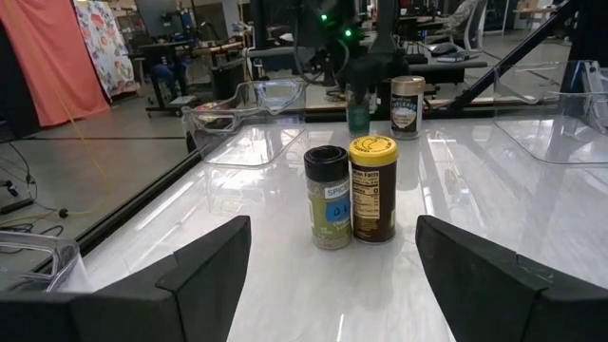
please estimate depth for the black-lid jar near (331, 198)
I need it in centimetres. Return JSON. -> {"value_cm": 30.6}
